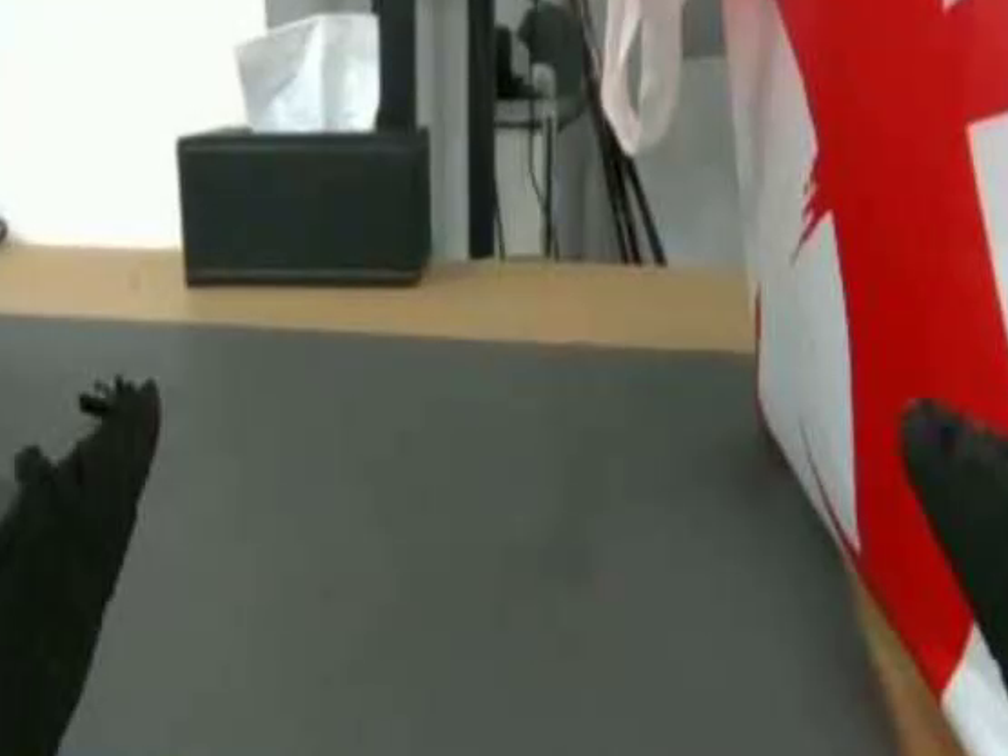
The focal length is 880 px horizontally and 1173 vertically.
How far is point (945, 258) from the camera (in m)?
0.205
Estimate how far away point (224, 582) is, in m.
0.340
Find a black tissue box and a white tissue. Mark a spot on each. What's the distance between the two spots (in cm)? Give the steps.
Black tissue box: pixel (284, 209), depth ≈ 73.7 cm
White tissue: pixel (307, 73), depth ≈ 76.9 cm
Offset in the image plane ≈ 9.6 cm
Depth offset = 76.9 - 73.7 = 3.2 cm
Total distance = sqrt(offset in the image plane^2 + depth offset^2) = sqrt(9.6^2 + 3.2^2) = 10.1 cm
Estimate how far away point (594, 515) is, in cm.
38.0
